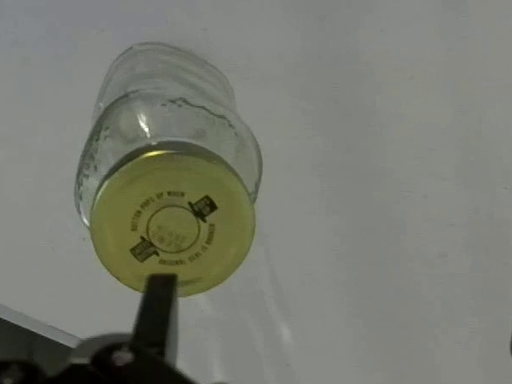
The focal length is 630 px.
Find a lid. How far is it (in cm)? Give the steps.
Location: (173, 211)
Edges: (92, 209), (254, 228)
Size in the image = sqrt((254 - 92)^2 + (228 - 209)^2) = 163 px
True size: about 6.3 cm
Depth = focal length * true size / size in the image = 630 * 6.3 / 163 = 24.3 cm
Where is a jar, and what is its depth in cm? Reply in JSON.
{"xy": [170, 168], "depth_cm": 23.5}
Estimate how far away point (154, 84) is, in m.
0.28
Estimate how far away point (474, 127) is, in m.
0.44
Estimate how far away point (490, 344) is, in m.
0.53
